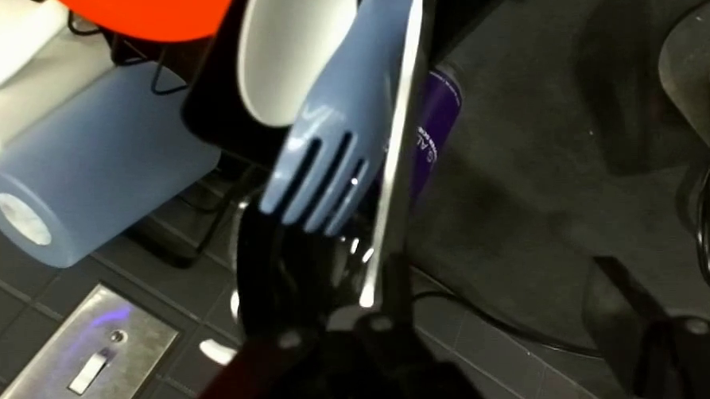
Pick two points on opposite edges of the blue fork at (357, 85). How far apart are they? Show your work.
Real size ≈ 2.2 cm
Edges: (323, 69), (393, 103)
Size in pixels = sqrt((393 - 323)^2 + (103 - 69)^2) = 78 px
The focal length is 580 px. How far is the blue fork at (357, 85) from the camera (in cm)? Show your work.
Distance = focal length * real size / size in pixels = 580 * 2.2 / 78 = 16.4 cm
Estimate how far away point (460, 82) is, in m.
0.358
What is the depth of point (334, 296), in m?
0.180
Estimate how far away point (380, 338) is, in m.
0.118
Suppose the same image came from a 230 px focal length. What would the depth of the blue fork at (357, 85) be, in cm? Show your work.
Distance = focal length * real size / size in pixels = 230 * 2.2 / 78 = 6.5 cm
